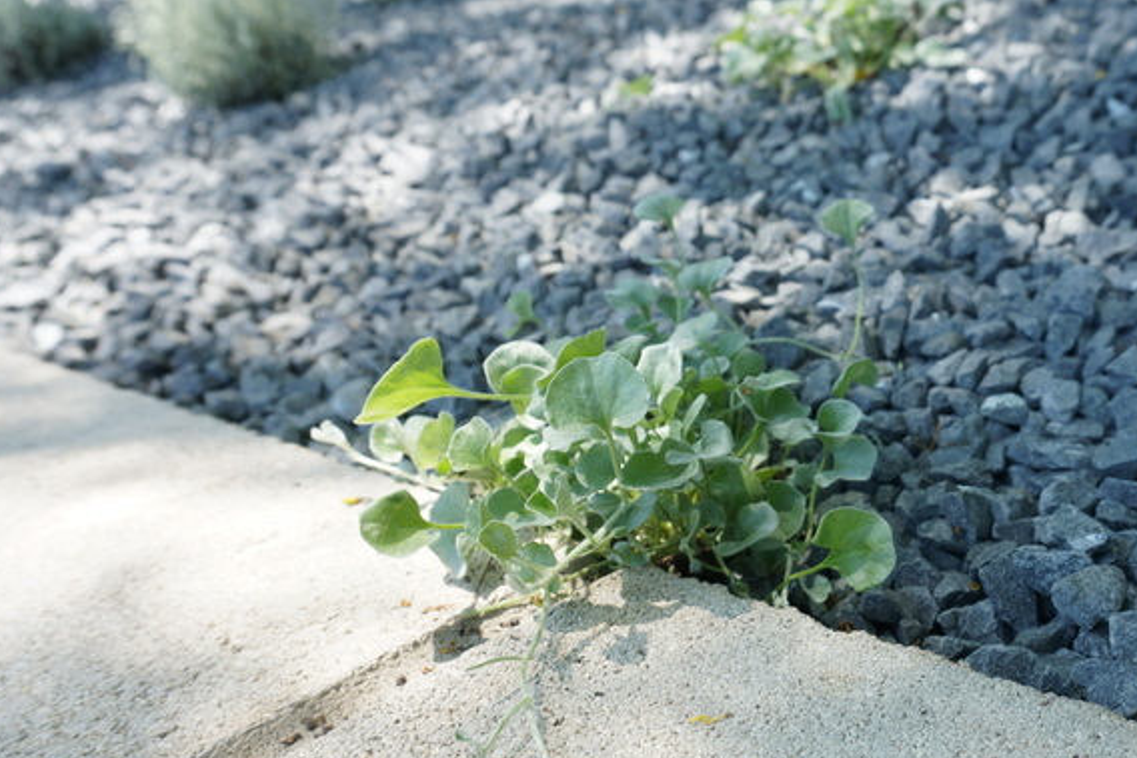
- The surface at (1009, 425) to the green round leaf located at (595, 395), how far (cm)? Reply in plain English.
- ~19.4 cm
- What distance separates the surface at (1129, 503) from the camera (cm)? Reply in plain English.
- Approximately 50.9 cm.
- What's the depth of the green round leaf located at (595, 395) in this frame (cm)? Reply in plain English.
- Roughly 42.2 cm.
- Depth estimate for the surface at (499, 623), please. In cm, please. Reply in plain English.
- Approximately 45.9 cm.
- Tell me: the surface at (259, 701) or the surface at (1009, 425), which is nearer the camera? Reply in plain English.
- The surface at (259, 701), it seems.
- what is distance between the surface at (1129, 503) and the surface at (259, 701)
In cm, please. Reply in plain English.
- My estimate is 28.7 cm.
